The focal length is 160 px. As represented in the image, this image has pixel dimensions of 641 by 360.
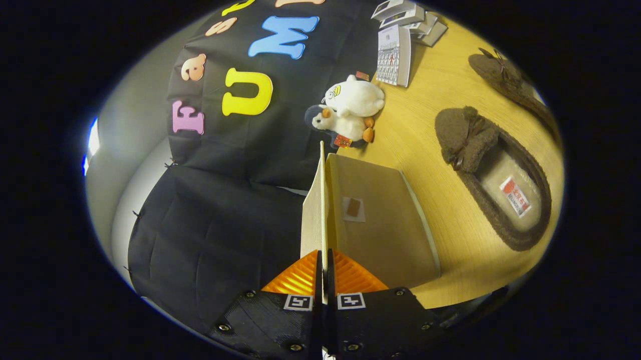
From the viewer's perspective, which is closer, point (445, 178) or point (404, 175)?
point (445, 178)

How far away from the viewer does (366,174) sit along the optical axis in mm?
271

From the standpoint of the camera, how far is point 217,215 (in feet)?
2.597

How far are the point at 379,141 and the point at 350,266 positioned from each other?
0.430 metres

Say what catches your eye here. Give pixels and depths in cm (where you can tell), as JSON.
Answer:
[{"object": "small calendar", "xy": [394, 60]}, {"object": "wooden table", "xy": [440, 100], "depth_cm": 22.2}, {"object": "box", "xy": [380, 225], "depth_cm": 20.6}]

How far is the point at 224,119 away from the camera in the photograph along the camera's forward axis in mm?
752

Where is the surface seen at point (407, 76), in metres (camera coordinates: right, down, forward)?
(0.211, -0.322, 0.283)

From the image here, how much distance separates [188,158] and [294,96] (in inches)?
37.04

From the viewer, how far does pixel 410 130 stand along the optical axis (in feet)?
1.063

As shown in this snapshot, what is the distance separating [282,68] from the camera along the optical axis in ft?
1.907

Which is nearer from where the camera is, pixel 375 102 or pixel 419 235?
pixel 419 235

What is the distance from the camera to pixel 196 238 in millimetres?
633

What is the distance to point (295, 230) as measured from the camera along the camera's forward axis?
0.908m

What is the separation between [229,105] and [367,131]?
2.536 ft

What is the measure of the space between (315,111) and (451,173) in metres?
0.419

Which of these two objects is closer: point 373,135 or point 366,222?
point 366,222

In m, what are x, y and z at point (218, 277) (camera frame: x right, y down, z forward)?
(-0.512, 0.504, 0.547)

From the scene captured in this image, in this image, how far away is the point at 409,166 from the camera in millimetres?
329
